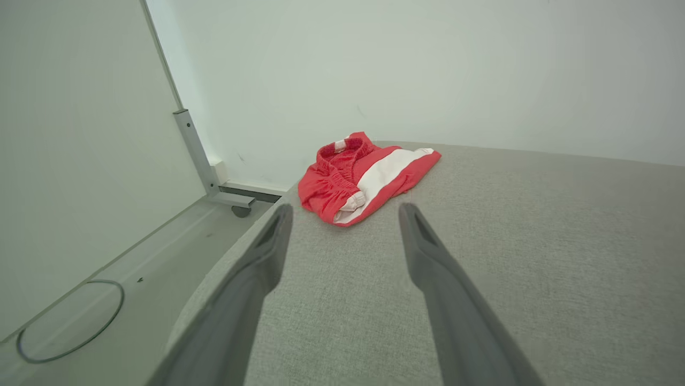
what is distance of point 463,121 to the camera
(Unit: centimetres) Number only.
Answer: 61.6
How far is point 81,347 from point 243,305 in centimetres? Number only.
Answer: 82.7
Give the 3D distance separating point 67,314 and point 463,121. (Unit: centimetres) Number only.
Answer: 113.0
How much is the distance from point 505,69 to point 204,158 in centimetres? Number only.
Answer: 88.0
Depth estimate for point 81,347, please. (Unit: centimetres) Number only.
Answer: 55.6
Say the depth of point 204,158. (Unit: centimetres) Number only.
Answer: 84.8
